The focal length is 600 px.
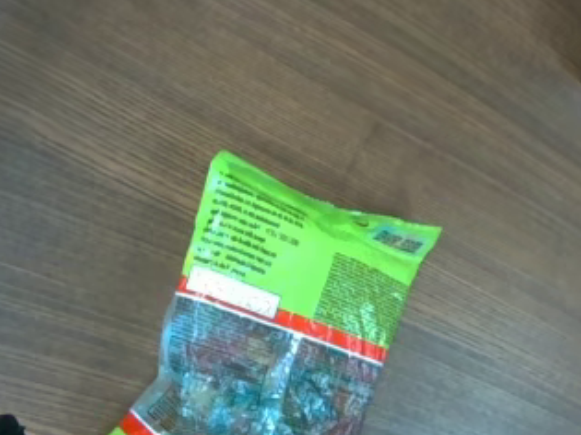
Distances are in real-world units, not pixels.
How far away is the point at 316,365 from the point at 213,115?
0.467ft

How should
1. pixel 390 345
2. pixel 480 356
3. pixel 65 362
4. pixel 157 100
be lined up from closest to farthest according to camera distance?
pixel 65 362 < pixel 157 100 < pixel 390 345 < pixel 480 356

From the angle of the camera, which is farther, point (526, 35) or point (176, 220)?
point (526, 35)

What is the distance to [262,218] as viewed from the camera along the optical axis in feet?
0.979

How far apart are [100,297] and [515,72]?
29.8cm

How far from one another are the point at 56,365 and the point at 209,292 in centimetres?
8.1

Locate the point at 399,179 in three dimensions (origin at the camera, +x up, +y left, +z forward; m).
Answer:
(0.023, -0.067, 0.362)

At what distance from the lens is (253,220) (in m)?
0.297

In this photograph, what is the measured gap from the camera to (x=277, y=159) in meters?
0.334

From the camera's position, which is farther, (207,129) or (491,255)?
(491,255)

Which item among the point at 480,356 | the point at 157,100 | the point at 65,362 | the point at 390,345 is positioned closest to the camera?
the point at 65,362

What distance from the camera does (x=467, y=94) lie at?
15.06 inches

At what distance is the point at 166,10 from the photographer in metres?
0.315

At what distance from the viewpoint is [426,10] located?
373mm

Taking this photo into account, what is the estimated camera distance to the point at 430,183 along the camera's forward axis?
1.214ft

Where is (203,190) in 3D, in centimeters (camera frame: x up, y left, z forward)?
(1.4, 4.5, 31.9)

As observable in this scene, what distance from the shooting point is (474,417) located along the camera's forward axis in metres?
0.377

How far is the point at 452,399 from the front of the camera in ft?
1.218

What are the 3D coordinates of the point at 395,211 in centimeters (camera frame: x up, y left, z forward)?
(0.4, -6.4, 36.0)

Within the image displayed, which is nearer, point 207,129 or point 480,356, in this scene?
point 207,129

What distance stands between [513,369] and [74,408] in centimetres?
27.2

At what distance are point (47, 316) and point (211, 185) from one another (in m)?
0.099
